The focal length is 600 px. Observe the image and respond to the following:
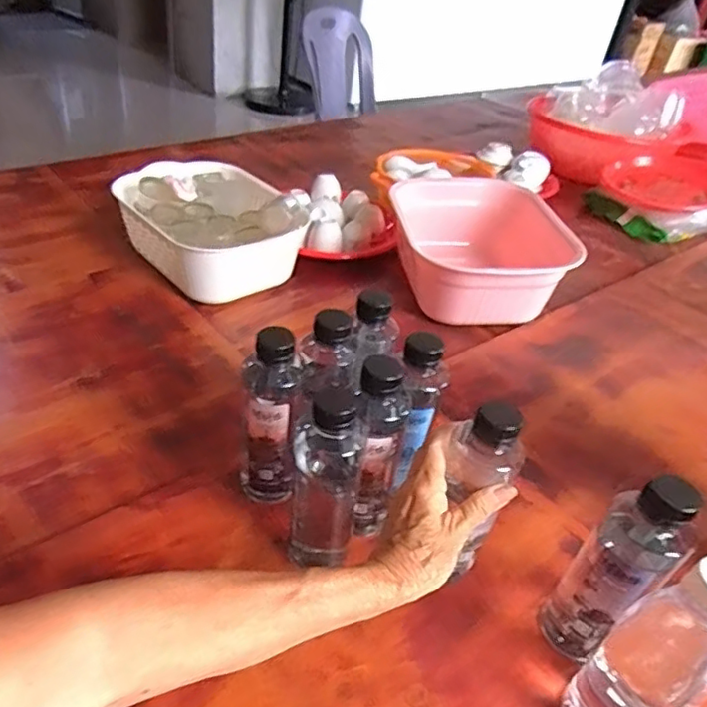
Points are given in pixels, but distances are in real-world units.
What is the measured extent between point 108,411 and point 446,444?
0.39m

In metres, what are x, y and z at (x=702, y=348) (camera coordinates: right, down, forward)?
(0.481, -0.004, 0.888)

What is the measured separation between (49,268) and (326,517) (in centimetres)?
64.4

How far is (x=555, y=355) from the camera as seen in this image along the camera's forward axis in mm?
820

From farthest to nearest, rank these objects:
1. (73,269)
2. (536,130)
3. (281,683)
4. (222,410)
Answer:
(536,130) > (73,269) > (222,410) > (281,683)

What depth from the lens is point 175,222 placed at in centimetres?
86.4

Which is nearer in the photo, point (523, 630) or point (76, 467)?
point (523, 630)

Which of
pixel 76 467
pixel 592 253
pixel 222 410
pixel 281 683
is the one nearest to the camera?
pixel 281 683

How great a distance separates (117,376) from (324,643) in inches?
16.19

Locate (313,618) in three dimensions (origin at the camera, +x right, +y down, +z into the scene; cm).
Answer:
(-2.5, 16.5, 36.0)

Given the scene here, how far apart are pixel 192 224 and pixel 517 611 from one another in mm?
654

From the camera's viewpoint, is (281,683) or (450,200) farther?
(450,200)

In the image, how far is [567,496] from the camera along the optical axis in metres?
0.62

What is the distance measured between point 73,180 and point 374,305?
86.3 cm

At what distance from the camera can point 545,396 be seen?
0.75m

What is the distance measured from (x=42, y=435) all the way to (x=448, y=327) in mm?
545

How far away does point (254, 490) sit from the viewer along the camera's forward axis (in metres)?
0.56

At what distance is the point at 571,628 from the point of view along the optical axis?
1.523 feet

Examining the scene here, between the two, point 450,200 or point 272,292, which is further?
point 450,200

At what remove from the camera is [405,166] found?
3.862 feet

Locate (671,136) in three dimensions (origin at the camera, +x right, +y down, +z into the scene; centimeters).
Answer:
(65.4, -44.4, 135.5)

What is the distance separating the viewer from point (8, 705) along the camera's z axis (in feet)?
0.79

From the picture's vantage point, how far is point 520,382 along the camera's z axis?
76.3 cm
